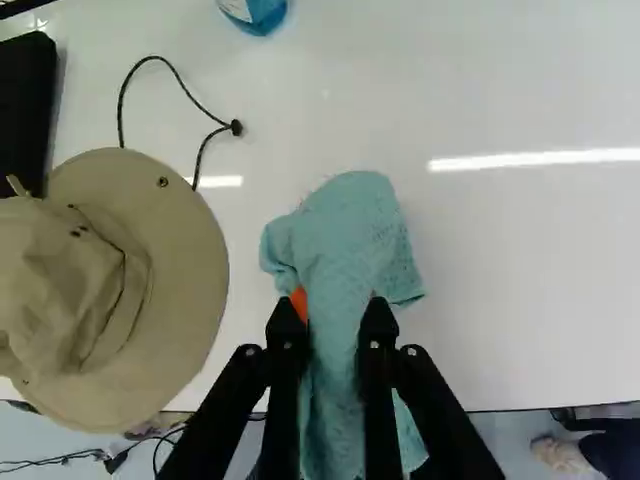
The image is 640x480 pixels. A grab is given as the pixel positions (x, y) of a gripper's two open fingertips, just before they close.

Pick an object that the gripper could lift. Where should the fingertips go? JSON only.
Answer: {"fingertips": [[198, 125], [257, 129]]}

